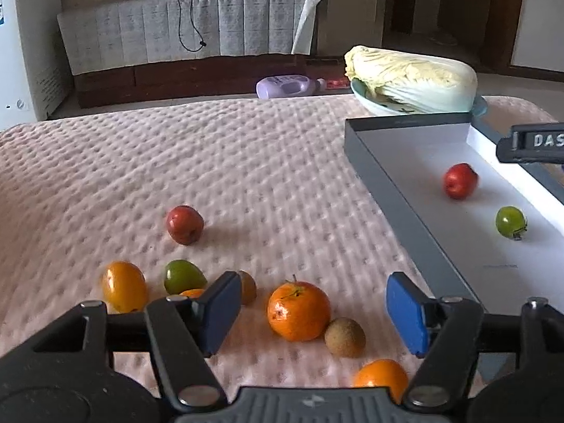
If the robot visits the small green fruit at pixel column 511, row 222 first and then the brown kiwi, which way does it travel between them, right or left?
a: right b: left
b
If the brown kiwi tows the red fruit at pixel column 184, row 224 behind it, which way is the pair heading in the image, right or left?
a: left b: right
b
Trimming the image upward from its lower edge, which of the brown kiwi or the small green fruit at pixel column 511, row 222 is the first to be trimmed off?
a: the brown kiwi b: the small green fruit
a
Which direction, right or left in the image, do you nudge the small green fruit at pixel column 511, row 222 to move it farther from the yellow fruit at pixel column 125, row 285?
a: left b: right
b
Would a person facing the camera need to reach to their right to get the grey box at pixel column 399, row 202?
a: yes b: no
b
Which of the brown kiwi or the small green fruit at pixel column 511, row 222 sits with a smaller gap to the image's lower border?
a: the small green fruit b: the brown kiwi
b
